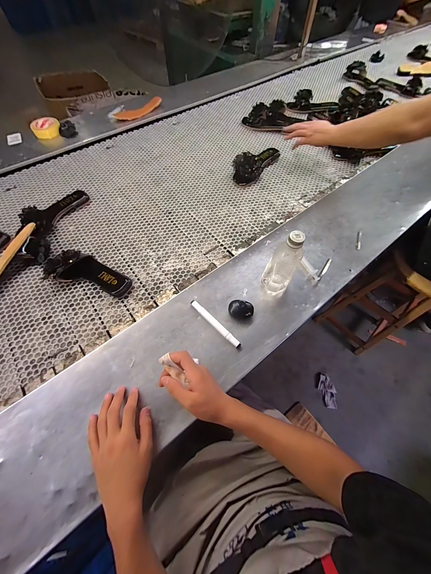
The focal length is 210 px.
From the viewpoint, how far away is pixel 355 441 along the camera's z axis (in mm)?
987

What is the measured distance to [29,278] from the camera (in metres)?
0.586

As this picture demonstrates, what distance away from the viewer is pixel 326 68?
4.280ft

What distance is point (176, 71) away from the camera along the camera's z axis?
52.09 inches

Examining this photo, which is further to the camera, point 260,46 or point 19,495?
point 260,46

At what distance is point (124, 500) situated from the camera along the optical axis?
312mm

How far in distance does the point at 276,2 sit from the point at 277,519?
2.180 m

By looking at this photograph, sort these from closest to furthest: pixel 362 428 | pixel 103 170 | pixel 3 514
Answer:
pixel 3 514
pixel 103 170
pixel 362 428

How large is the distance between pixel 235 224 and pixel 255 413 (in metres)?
0.527

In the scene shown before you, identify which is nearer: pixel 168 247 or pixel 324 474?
pixel 324 474

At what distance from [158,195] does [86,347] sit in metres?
0.554

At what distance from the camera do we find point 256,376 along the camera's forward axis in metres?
1.099

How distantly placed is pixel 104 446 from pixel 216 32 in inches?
86.17

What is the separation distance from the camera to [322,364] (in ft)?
3.690

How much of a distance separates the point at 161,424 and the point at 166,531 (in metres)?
0.180

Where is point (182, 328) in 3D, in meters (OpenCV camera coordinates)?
(-0.077, 0.096, 0.482)

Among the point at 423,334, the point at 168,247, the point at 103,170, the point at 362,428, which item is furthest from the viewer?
the point at 423,334

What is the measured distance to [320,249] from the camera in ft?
1.948

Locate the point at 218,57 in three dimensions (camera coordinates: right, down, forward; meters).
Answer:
(0.017, -1.490, 1.348)

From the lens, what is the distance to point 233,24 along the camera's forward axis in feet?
4.187

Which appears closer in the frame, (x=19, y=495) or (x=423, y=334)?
(x=19, y=495)

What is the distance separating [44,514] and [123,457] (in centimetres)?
16.2

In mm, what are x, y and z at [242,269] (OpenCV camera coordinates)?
(72, -46, 557)
